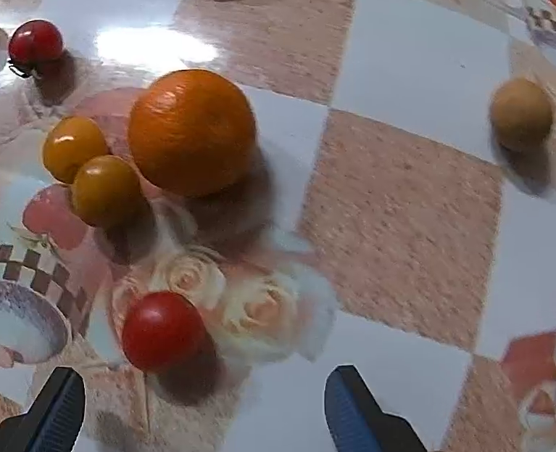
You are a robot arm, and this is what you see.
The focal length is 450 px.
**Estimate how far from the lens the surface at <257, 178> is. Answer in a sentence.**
Relative to the camera, the surface at <257, 178> sits at a depth of 141 mm.

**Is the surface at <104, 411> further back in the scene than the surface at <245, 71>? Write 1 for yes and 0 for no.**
0

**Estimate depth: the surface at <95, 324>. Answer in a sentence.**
Measured from the camera, the surface at <95, 324> is 130 mm away.

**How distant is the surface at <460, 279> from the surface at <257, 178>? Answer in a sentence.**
The real-world distance between the surface at <257, 178> and the surface at <460, 279> is approximately 73 mm.

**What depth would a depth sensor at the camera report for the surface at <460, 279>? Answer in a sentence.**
The surface at <460, 279> appears at a camera distance of 134 mm.

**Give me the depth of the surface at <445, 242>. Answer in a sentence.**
In camera coordinates, the surface at <445, 242> has a depth of 137 mm.

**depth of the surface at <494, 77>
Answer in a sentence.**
Seen from the camera, the surface at <494, 77> lies at a depth of 153 mm.

